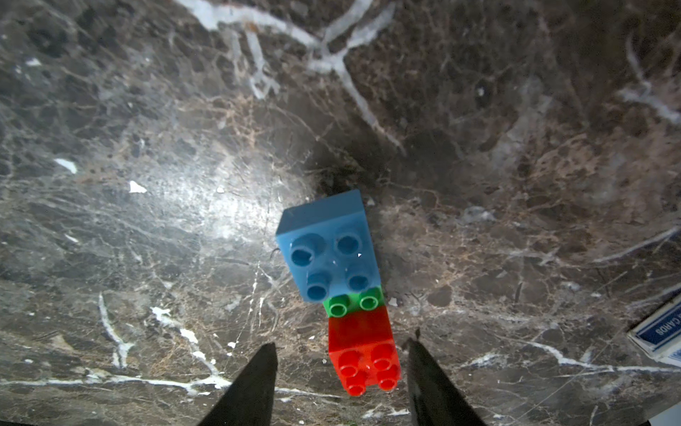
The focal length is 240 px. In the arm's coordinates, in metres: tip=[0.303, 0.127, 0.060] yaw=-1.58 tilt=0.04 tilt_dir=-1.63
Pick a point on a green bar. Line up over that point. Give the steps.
Green bar: pixel (354, 302)
Going straight down, the gripper lands at: (336, 302)
Offset right in the picture ≈ 0.009 m
Offset up in the picture ≈ -0.001 m
Picture right, in the arm's axes = (cos(yaw), sin(yaw)) = (cos(-1.58), sin(-1.58)) = (-0.009, -1.000)
Picture up, in the arm's axes = (-sin(yaw), cos(yaw)) = (1.000, -0.009)
Move = offset right * picture right + offset up * picture up = 0.009 * (-0.009, -1.000) + (-0.001) * (1.000, -0.009) = (-0.001, -0.009) m
Goal = tip + move = (0.303, 0.127) + (-0.001, -0.009) = (0.302, 0.118) m
Length of the move = sqrt((-0.001)^2 + (-0.009)^2) = 0.009 m
Lined up to begin with (within 0.02 m)? 0.009 < 0.02, so yes
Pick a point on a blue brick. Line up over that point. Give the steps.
Blue brick: pixel (328, 248)
Going straight down, the gripper lands at: (336, 302)
Offset right in the picture ≈ -0.003 m
Offset up in the picture ≈ 0.042 m
Picture right, in the arm's axes = (cos(yaw), sin(yaw)) = (cos(-1.58), sin(-1.58)) = (-0.009, -1.000)
Picture up, in the arm's axes = (-sin(yaw), cos(yaw)) = (1.000, -0.009)
Move = offset right * picture right + offset up * picture up = -0.003 * (-0.009, -1.000) + 0.042 * (1.000, -0.009) = (0.042, 0.003) m
Goal = tip + move = (0.303, 0.127) + (0.042, 0.003) = (0.345, 0.130) m
Length of the move = sqrt(0.042^2 + 0.003^2) = 0.042 m
Lined up to begin with (within 0.02 m)? 0.042 >= 0.02, so no
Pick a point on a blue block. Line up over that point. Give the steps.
Blue block: pixel (343, 280)
Going straight down, the gripper lands at: (336, 302)
Offset right in the picture ≈ 0.003 m
Offset up in the picture ≈ 0.028 m
Picture right, in the arm's axes = (cos(yaw), sin(yaw)) = (cos(-1.58), sin(-1.58)) = (-0.009, -1.000)
Picture up, in the arm's axes = (-sin(yaw), cos(yaw)) = (1.000, -0.009)
Move = offset right * picture right + offset up * picture up = 0.003 * (-0.009, -1.000) + 0.028 * (1.000, -0.009) = (0.028, -0.003) m
Goal = tip + move = (0.303, 0.127) + (0.028, -0.003) = (0.331, 0.124) m
Length of the move = sqrt(0.028^2 + (-0.003)^2) = 0.028 m
Lined up to begin with (within 0.02 m)? 0.028 >= 0.02, so no
